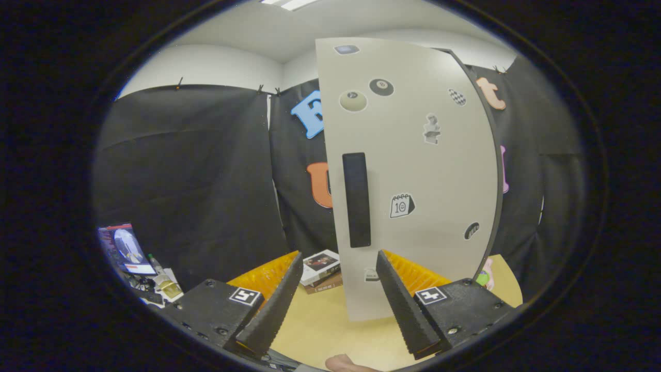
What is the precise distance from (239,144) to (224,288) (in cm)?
103.1

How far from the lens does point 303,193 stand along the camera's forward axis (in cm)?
100.9

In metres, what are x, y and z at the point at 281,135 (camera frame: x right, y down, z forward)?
(-0.349, -0.422, 0.996)

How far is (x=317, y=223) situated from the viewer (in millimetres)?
1001

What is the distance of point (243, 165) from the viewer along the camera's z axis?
0.89m

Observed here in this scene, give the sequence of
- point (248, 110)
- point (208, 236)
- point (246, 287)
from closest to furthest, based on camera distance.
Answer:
point (246, 287) → point (208, 236) → point (248, 110)

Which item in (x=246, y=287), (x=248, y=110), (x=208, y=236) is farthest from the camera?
(x=248, y=110)

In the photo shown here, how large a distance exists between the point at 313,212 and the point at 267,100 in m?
0.98

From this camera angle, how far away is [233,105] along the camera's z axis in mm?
802

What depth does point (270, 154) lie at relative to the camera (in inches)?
40.76

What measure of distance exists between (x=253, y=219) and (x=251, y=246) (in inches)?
7.55

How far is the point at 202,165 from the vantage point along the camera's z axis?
70.1cm

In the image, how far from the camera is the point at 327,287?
65.6 centimetres

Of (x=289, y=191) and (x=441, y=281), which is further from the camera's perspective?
(x=289, y=191)

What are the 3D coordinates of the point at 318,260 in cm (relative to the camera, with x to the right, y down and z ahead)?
(-8.4, 37.2, 74.6)

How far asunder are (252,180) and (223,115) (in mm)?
520

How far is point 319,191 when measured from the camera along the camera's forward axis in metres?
0.95

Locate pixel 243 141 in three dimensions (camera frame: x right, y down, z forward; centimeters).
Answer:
(-56.6, -36.1, 88.3)

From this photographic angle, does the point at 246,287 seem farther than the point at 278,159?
No

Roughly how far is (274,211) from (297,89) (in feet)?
3.17

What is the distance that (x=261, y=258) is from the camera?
3.080ft

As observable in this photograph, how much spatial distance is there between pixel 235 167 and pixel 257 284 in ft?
3.16

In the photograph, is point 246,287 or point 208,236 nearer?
point 246,287
